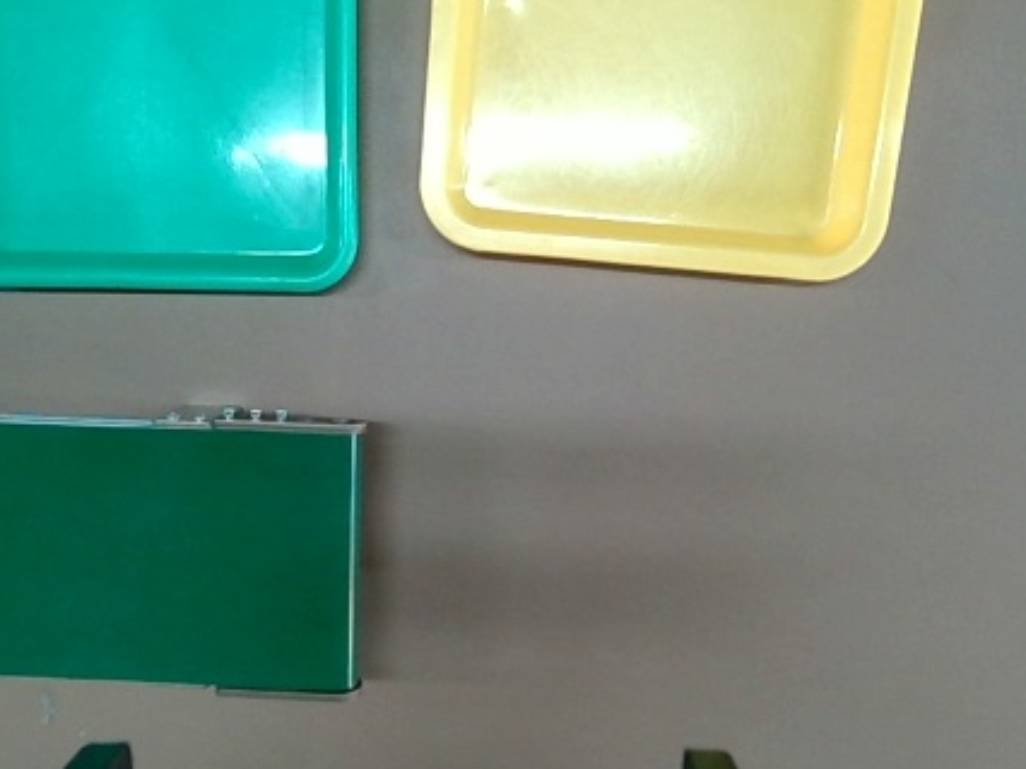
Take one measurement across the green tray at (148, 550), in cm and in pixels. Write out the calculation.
Physical size ≈ 14.6 cm
Opposite edges: (27, 674), (32, 421)
Size in the image = √((32 - 27)² + (674 - 421)²) = 253 px
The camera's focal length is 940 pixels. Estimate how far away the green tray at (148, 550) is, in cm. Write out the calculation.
Distance = focal length · physical size / size in the image = 940 · 14.6 / 253 = 54.2 cm
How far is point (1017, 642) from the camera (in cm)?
58.7
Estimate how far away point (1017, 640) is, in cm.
58.7
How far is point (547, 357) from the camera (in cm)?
56.3
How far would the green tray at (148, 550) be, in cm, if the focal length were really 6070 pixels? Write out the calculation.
Distance = focal length · physical size / size in the image = 6070 · 14.6 / 253 = 350.3 cm
